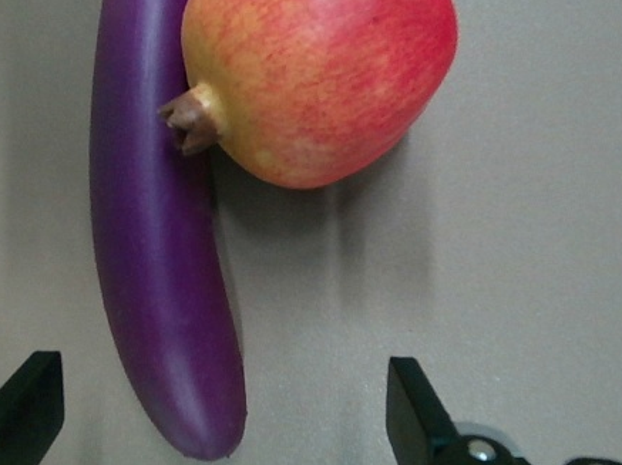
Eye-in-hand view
Question: If the eggplant were pushed directly away from the centre of the photo, which way would it move in the image, right or left?
Answer: Left.

Question: After the wrist spins the camera half a turn around its viewing axis, where would the red fruit seen at (320, 31) be relative to the eggplant: left or right?
Answer: Left.

